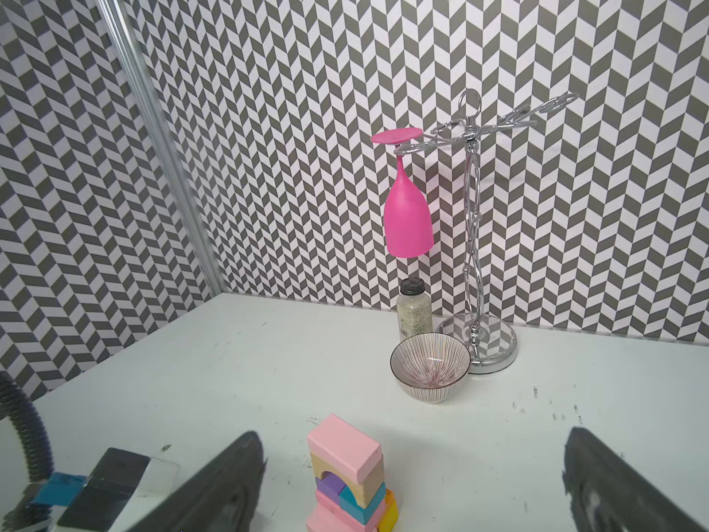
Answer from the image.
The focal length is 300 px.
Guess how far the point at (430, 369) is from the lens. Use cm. 43.5
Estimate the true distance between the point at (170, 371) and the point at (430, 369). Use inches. 19.8
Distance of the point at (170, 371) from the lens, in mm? 632
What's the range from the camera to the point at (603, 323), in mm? 477
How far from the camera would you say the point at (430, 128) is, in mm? 507
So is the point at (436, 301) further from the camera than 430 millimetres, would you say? Yes.
